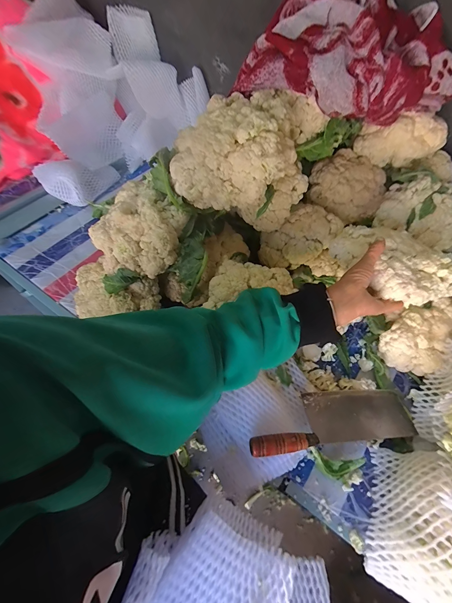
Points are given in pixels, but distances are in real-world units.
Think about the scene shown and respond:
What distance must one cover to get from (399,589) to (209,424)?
31.9 cm

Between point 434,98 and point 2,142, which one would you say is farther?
point 2,142

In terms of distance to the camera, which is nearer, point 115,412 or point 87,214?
point 115,412

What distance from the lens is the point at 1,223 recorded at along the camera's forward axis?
722 millimetres

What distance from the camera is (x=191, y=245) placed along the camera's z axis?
0.49 m

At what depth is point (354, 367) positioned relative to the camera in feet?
1.79

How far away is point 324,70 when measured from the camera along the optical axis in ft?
1.26

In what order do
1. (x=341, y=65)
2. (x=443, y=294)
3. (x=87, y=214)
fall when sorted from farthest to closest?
(x=87, y=214) → (x=443, y=294) → (x=341, y=65)

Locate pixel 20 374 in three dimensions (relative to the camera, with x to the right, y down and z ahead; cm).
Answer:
(-10.7, 3.8, 13.9)

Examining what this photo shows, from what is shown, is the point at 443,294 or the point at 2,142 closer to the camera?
the point at 443,294

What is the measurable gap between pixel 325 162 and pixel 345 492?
0.63 m

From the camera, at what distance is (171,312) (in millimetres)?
309

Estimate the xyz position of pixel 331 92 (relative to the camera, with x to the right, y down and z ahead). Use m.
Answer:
(0.157, -0.310, 0.394)

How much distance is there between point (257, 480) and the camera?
41.3 cm

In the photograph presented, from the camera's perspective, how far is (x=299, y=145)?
1.624ft

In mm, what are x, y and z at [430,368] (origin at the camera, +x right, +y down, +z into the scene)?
(365, 119, 475)

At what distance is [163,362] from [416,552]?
40.1 centimetres

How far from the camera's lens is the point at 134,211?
0.48 meters

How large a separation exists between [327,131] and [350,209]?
6.97 inches

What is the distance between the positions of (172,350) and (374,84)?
0.48m

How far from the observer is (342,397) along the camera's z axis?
0.48m

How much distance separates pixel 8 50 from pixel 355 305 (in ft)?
3.34

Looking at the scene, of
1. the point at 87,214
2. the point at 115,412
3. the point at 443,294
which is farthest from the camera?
the point at 87,214
